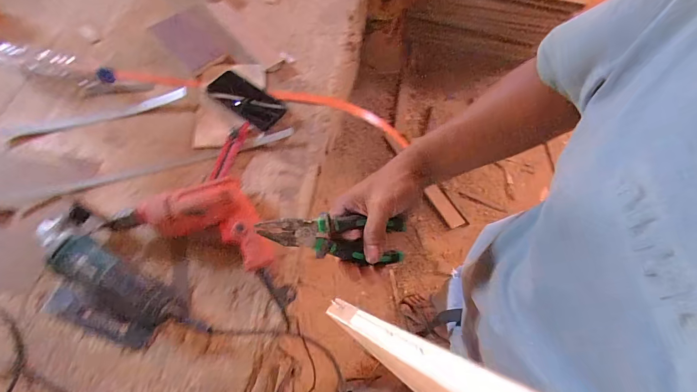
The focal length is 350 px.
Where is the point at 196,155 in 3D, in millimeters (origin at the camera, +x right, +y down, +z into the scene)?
(-293, -78, 665)

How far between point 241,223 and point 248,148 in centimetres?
17.0

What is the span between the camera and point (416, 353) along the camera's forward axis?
207 mm

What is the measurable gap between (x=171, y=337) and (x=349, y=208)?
1.175ft

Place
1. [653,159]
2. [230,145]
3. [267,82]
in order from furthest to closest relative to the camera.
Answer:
[267,82], [230,145], [653,159]

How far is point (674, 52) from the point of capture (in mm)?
198

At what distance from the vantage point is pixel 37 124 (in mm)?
686

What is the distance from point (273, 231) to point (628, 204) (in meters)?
0.274

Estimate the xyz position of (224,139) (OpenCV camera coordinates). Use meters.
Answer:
(-0.242, -0.110, 0.674)

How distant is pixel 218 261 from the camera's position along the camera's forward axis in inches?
22.29

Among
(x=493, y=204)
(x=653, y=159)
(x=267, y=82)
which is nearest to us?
(x=653, y=159)

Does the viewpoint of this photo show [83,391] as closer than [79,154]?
Yes

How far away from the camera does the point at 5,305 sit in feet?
1.761

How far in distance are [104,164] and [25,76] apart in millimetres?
304

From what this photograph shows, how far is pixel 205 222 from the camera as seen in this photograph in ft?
1.858

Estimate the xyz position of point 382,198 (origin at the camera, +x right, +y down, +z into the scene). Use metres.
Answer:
(0.037, 0.002, 0.369)

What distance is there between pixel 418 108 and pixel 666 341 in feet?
5.568

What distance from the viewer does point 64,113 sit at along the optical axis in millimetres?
696

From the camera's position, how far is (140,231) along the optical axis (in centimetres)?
56.4

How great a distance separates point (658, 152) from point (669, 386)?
0.396ft

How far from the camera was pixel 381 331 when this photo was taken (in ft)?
0.816

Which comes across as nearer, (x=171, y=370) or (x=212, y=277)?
(x=171, y=370)

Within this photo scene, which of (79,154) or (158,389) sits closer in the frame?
(158,389)
